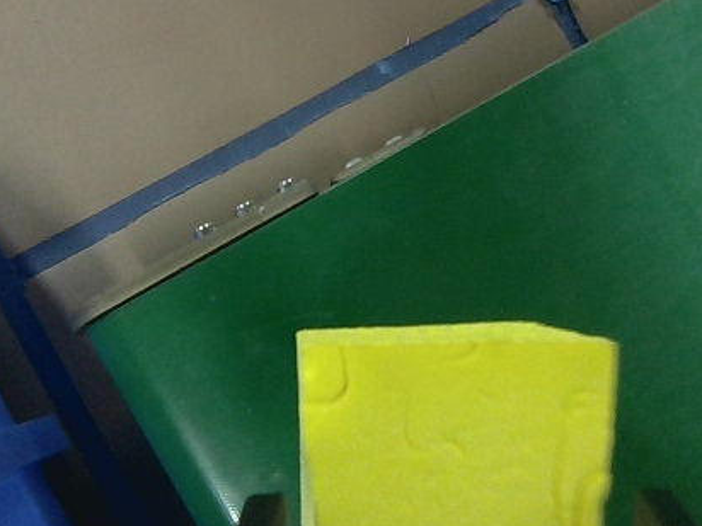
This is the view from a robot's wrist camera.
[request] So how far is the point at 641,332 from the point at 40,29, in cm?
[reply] About 24.7 centimetres apart.
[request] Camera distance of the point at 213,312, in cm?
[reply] Depth: 23.1 centimetres.
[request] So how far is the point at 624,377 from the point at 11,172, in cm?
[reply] It's about 23.2 centimetres.
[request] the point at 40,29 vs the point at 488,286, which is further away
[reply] The point at 40,29 is farther.
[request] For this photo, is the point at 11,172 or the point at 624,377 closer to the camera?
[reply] The point at 624,377 sits closer.
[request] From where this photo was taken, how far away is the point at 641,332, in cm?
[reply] The point at 641,332 sits about 23.5 centimetres away.
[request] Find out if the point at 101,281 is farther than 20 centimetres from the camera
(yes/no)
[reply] yes
